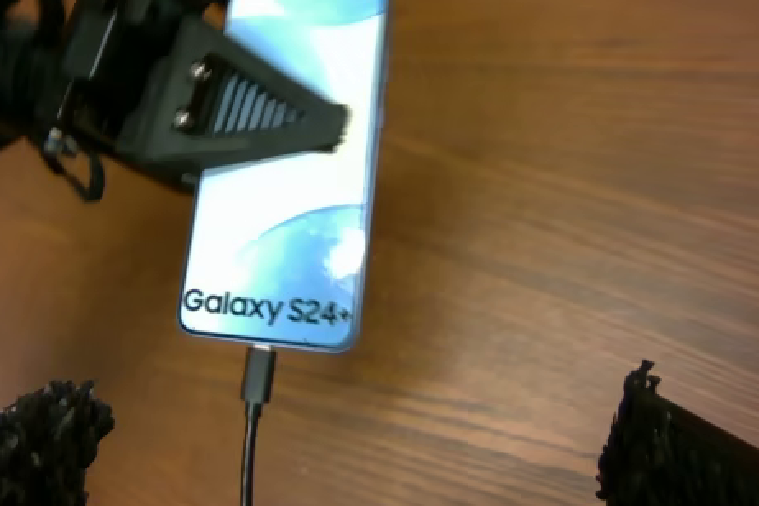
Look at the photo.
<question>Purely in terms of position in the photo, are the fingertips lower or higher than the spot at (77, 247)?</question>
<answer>lower</answer>
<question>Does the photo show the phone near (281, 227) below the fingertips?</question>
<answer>nope</answer>
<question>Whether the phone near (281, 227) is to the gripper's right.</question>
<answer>nope</answer>
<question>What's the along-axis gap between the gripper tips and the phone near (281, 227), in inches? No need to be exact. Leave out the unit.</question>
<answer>5</answer>
